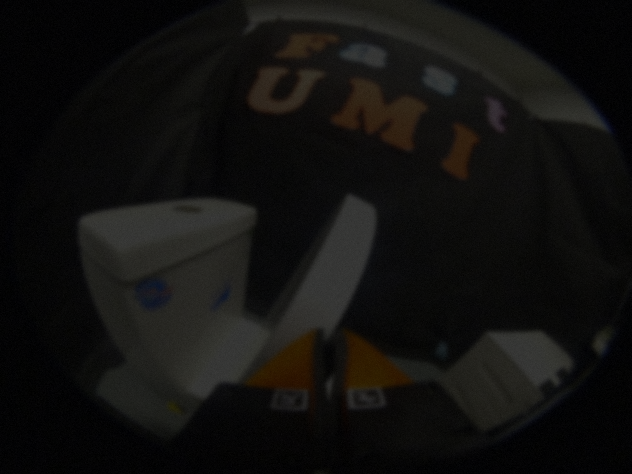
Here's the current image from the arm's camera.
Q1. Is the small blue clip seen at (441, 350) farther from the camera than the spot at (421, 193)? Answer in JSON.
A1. {"result": true}

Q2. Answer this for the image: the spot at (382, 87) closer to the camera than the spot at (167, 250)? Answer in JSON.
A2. {"result": false}

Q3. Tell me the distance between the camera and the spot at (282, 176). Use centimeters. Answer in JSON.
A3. {"result_cm": 97.1}

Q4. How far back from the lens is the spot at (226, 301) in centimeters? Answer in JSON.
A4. {"result_cm": 40.0}

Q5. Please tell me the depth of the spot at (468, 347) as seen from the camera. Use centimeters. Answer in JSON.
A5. {"result_cm": 108.9}

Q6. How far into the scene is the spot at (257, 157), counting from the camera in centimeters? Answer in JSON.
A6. {"result_cm": 95.7}

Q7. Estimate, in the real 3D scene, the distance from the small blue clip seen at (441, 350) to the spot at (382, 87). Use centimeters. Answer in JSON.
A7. {"result_cm": 188.7}

